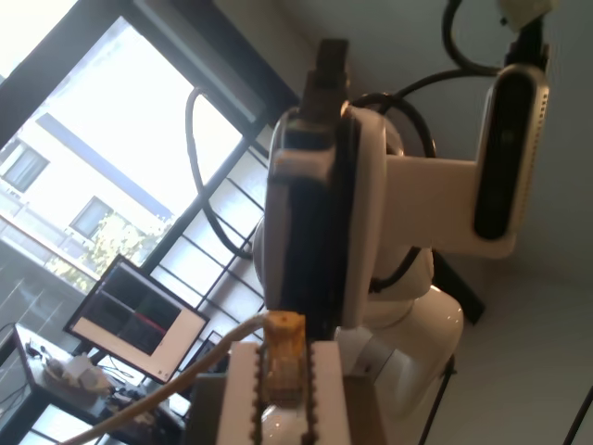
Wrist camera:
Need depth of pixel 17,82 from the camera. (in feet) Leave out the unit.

6.9

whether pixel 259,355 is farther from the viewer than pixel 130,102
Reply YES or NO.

NO

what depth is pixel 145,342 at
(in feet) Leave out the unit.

6.8

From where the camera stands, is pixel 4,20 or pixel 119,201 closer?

pixel 4,20

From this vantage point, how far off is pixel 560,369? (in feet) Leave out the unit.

9.3

